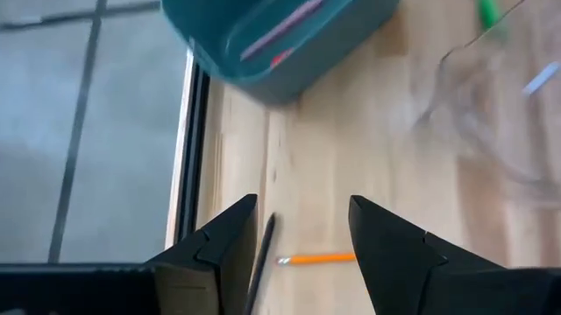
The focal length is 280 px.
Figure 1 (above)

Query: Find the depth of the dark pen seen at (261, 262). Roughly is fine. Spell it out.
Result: Three hundred forty-nine millimetres
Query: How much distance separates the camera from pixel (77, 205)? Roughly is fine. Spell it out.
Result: One thousand six hundred nine millimetres
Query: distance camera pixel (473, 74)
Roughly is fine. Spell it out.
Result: Three hundred twenty-nine millimetres
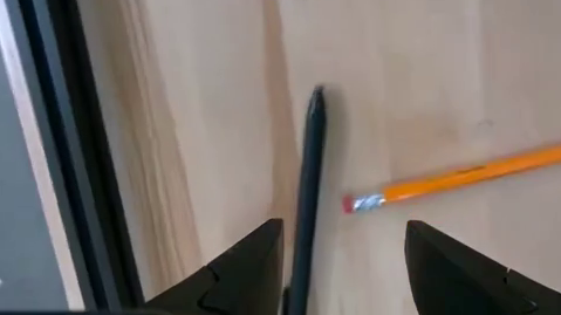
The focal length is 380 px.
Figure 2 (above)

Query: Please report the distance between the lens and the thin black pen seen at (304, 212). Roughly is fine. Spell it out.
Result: One hundred eighty-four millimetres
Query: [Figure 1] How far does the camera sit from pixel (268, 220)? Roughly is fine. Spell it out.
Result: Three hundred fifty-seven millimetres
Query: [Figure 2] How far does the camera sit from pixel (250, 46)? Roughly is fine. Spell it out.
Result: One hundred eighty-two millimetres
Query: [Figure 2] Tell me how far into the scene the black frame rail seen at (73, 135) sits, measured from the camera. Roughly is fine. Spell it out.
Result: One hundred ninety-two millimetres
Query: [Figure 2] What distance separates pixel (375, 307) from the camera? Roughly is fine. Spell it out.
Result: One hundred ninety millimetres
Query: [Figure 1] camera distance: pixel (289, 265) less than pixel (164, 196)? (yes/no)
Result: Yes
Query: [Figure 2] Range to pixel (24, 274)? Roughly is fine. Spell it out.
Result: Two hundred twenty-eight millimetres
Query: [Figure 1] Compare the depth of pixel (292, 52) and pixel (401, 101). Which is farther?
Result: Pixel (401, 101)
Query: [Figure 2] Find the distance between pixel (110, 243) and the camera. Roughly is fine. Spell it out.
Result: Two hundred one millimetres
